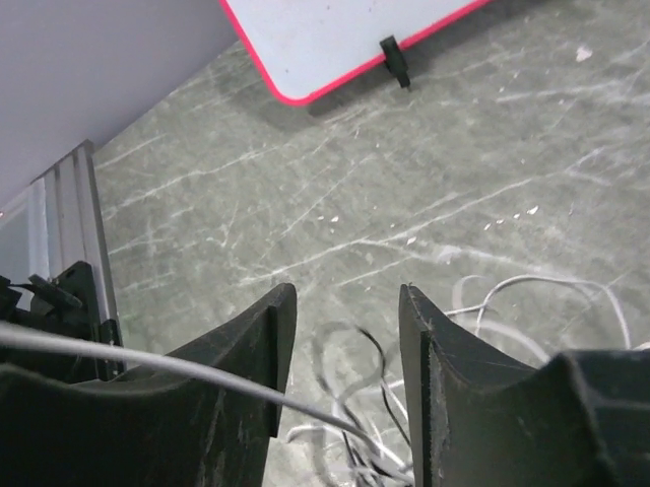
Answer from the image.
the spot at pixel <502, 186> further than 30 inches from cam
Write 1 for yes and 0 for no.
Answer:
0
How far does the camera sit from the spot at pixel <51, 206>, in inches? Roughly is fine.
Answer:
21 inches
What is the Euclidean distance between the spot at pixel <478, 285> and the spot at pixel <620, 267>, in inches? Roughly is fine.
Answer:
3 inches
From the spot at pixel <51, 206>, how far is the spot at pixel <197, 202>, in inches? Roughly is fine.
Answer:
9 inches
